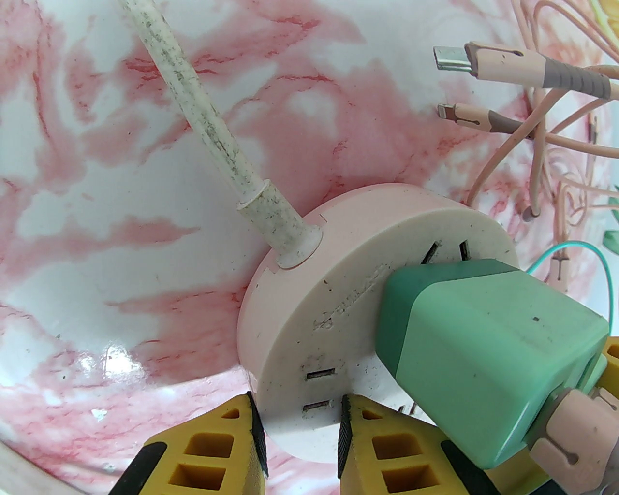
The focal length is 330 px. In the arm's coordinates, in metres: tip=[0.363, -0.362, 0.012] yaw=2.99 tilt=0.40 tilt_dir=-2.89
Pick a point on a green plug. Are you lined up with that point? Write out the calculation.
Green plug: pixel (483, 347)
Where the gripper would land: (282, 399)
Error right in the image ≈ 0.021 m
Error up in the image ≈ 0.041 m
Image right, in the arm's axes = (cos(yaw), sin(yaw)) = (cos(2.99), sin(2.99)) = (-0.989, 0.151)
Image up, in the arm's axes = (-sin(yaw), cos(yaw)) = (-0.151, -0.989)
Move = error right × image right + error up × image up = 0.021 × (-0.989, 0.151) + 0.041 × (-0.151, -0.989) = (-0.027, -0.037) m
Goal = tip + move = (0.363, -0.362) + (-0.027, -0.037) = (0.336, -0.399) m
Length of the move = √((-0.027)² + (-0.037)²) = 0.046 m
Lined up (within 0.02 m)? 0.046 ≥ 0.02, so no
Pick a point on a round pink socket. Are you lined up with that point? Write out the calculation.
Round pink socket: pixel (348, 299)
Where the gripper would land: (282, 399)
Error right in the image ≈ 0.013 m
Error up in the image ≈ 0.037 m
Image right, in the arm's axes = (cos(yaw), sin(yaw)) = (cos(2.99), sin(2.99)) = (-0.989, 0.151)
Image up, in the arm's axes = (-sin(yaw), cos(yaw)) = (-0.151, -0.989)
Move = error right × image right + error up × image up = 0.013 × (-0.989, 0.151) + 0.037 × (-0.151, -0.989) = (-0.018, -0.035) m
Goal = tip + move = (0.363, -0.362) + (-0.018, -0.035) = (0.345, -0.397) m
Length of the move = √((-0.018)² + (-0.035)²) = 0.039 m
Lined up (within 0.02 m)? 0.039 ≥ 0.02, so no
